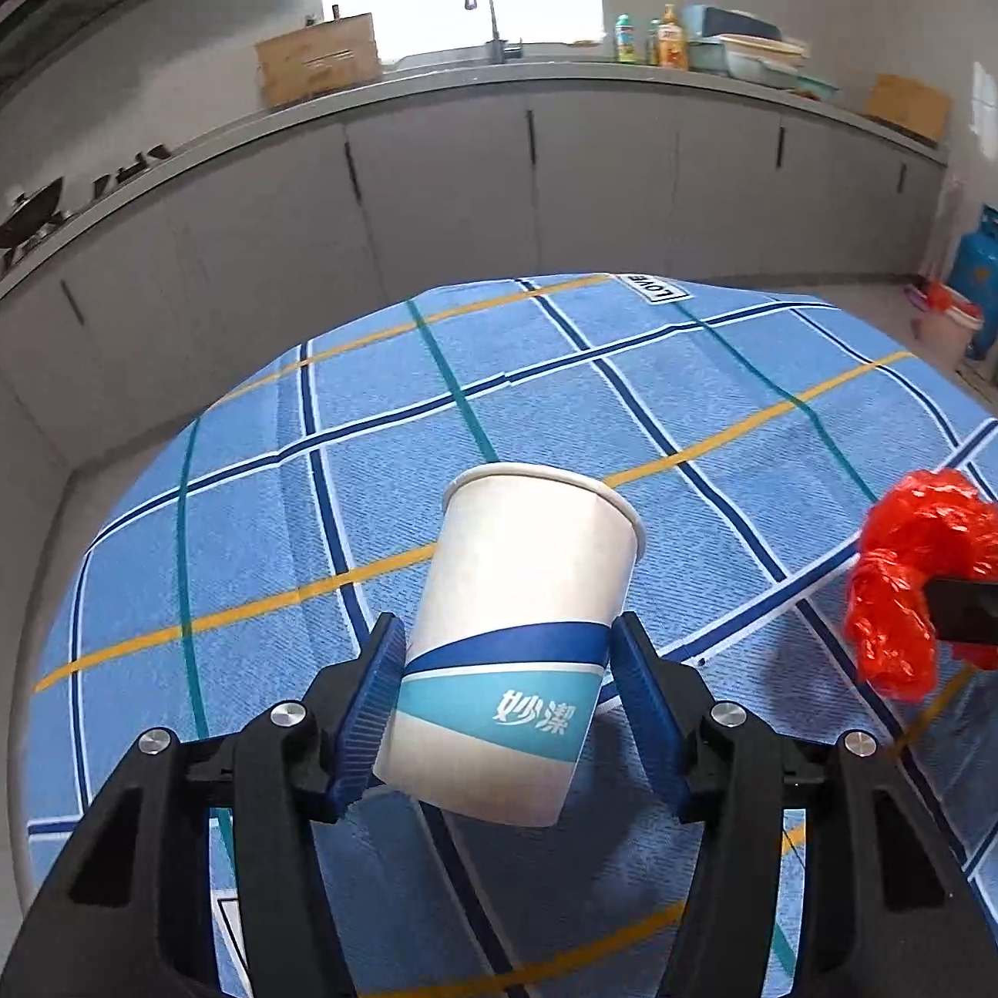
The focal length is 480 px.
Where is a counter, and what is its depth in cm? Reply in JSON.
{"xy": [505, 178], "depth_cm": 95.4}
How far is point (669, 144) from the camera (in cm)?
94.5
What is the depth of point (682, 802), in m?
0.063
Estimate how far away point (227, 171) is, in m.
0.727
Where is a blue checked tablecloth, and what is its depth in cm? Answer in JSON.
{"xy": [582, 384], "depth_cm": 23.4}
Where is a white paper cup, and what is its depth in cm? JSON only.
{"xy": [535, 556], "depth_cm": 11.0}
